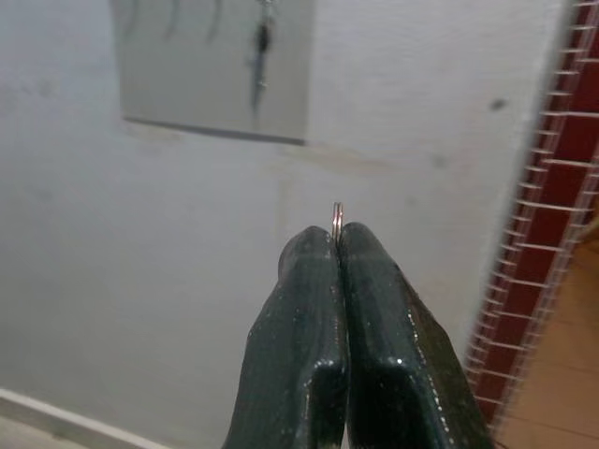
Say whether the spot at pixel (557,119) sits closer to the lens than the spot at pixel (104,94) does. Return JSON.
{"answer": true}

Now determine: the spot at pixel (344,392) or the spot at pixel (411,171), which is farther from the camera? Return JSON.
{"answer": "spot at pixel (411,171)"}

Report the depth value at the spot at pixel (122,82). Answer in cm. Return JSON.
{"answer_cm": 56.2}

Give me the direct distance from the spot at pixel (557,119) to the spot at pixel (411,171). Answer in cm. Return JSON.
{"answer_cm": 16.3}

